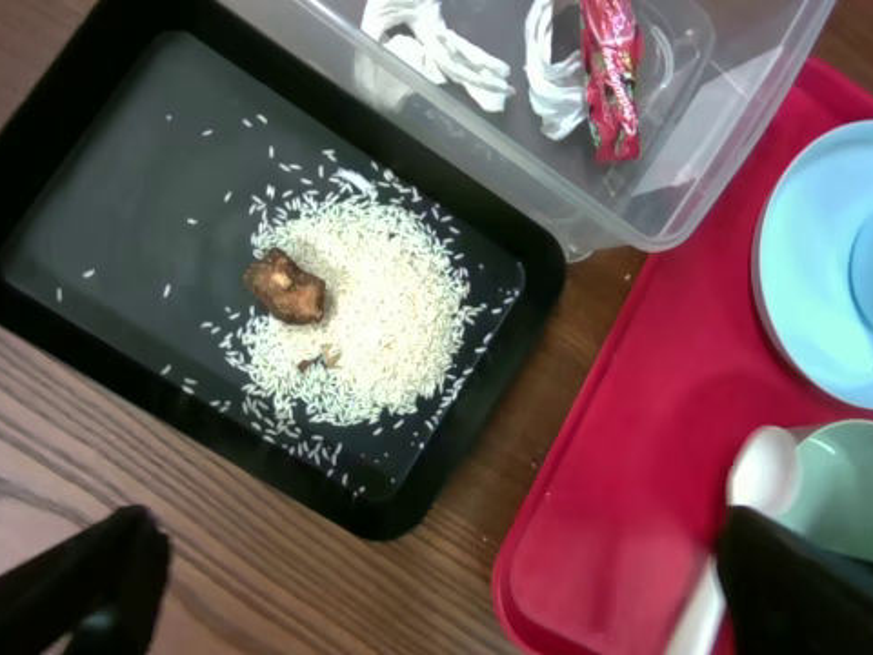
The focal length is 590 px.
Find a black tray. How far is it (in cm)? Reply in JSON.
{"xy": [88, 184], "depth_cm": 31.1}
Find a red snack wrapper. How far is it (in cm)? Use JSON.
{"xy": [613, 37], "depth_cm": 32.6}
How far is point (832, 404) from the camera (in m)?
0.39
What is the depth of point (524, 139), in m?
0.35
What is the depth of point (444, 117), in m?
0.25
